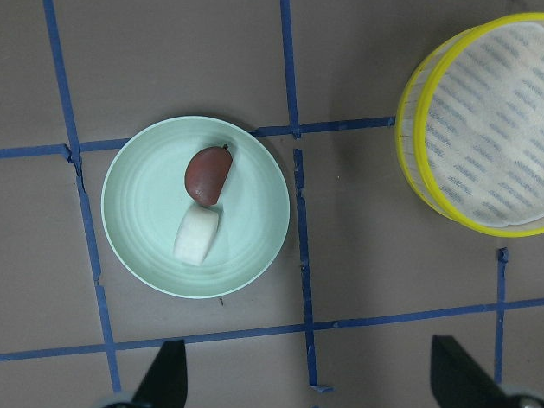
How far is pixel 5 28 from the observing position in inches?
16.10

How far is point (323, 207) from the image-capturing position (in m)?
0.463

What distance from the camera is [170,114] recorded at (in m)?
0.435

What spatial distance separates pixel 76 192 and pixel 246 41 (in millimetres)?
248

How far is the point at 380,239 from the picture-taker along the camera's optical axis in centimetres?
47.3

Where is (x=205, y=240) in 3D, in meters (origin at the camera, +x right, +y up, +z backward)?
(-0.072, -0.040, -0.431)

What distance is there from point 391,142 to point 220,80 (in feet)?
0.656

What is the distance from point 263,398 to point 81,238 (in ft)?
0.972

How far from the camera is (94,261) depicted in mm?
462

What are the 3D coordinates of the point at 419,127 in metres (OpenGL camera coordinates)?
(0.142, 0.074, -0.388)

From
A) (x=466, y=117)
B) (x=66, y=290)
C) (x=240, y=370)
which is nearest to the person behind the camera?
(x=466, y=117)

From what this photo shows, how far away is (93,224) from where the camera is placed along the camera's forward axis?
1.486 feet

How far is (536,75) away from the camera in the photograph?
419 mm

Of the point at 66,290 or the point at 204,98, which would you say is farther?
the point at 66,290

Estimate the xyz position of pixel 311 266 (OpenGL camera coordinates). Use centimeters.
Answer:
(4.7, -7.5, -47.7)

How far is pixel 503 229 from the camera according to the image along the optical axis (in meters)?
0.430

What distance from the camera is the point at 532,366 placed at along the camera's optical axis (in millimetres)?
518

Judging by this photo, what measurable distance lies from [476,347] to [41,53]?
61.1cm

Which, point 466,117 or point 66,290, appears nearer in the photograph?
point 466,117

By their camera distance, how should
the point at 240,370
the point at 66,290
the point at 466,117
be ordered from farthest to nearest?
the point at 240,370
the point at 66,290
the point at 466,117

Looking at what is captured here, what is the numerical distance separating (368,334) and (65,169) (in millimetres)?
403

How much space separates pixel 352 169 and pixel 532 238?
0.239 meters
